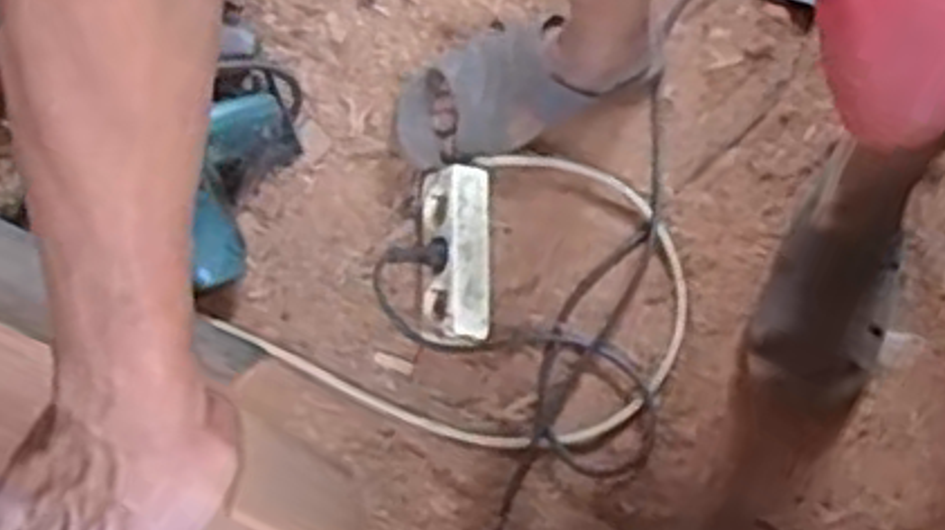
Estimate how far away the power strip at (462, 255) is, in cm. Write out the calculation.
Opposite edges: (454, 163), (456, 347)
True span ≈ 16.9 cm
Span in pixels = sqrt((456 - 454)^2 + (347 - 163)^2) = 184 px
Focal length ≈ 1290 px
Depth = focal length * true span / span in pixels = 1290 * 16.9 / 184 = 118.5 cm
